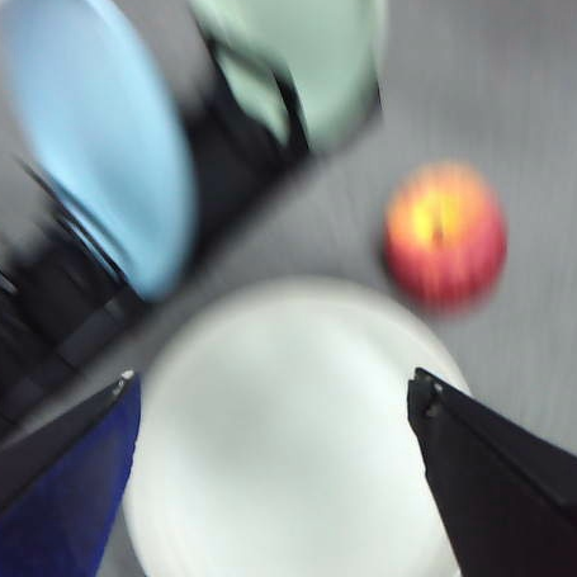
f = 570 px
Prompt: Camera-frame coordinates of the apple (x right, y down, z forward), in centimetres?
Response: (10.1, -2.3, 34.3)

